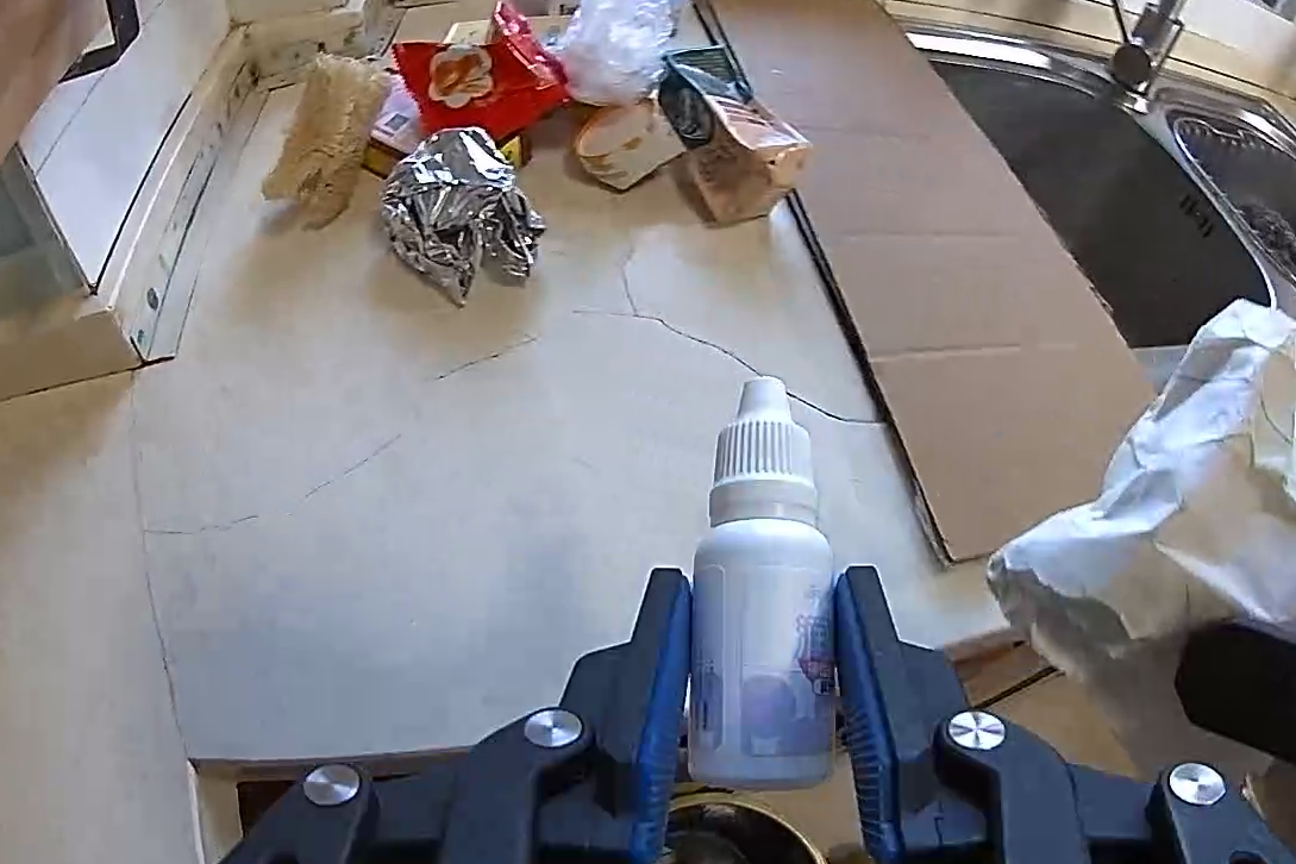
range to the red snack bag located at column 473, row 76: 33 cm
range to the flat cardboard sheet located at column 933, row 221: 39 cm
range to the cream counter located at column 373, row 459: 26 cm
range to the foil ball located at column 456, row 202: 30 cm
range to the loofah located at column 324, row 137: 30 cm
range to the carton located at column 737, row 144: 34 cm
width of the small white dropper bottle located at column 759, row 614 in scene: 2 cm
